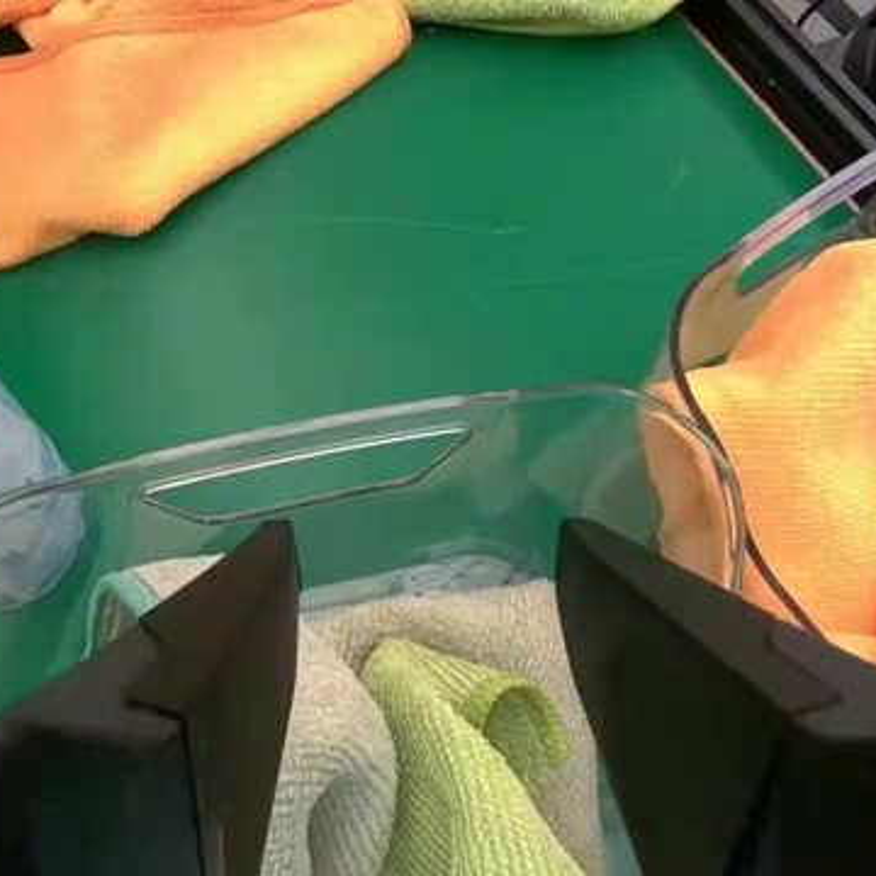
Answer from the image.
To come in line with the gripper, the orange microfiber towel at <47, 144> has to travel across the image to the right.
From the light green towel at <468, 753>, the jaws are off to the left as seen in the photo.
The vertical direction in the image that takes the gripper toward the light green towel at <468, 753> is down.
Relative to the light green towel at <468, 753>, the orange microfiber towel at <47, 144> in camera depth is farther.
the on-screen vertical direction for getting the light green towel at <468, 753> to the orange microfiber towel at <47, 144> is up
